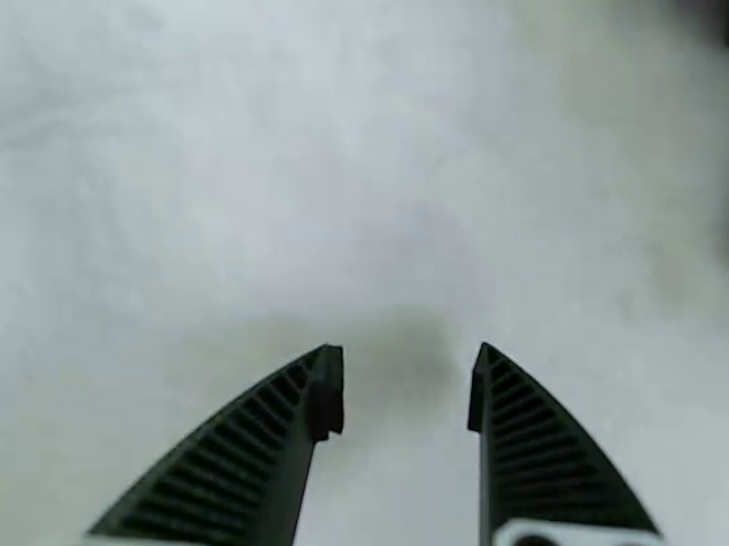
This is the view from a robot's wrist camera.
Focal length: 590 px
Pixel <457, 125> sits 138 millimetres from the camera.
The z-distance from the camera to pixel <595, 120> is 132 millimetres.
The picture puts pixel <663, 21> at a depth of 129 millimetres.
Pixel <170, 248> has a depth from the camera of 151 millimetres.
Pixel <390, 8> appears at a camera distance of 139 millimetres.
